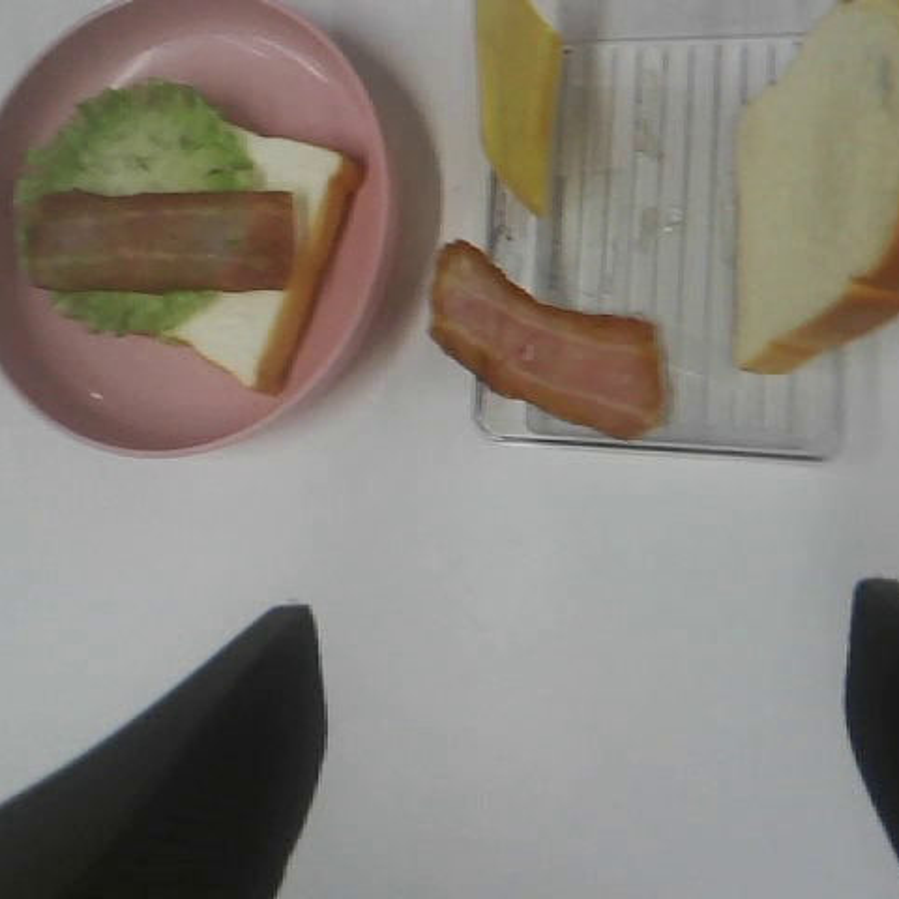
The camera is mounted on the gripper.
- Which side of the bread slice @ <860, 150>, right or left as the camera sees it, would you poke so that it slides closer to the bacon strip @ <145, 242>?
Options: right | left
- right
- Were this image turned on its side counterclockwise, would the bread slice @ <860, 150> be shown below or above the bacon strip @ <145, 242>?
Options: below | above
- above
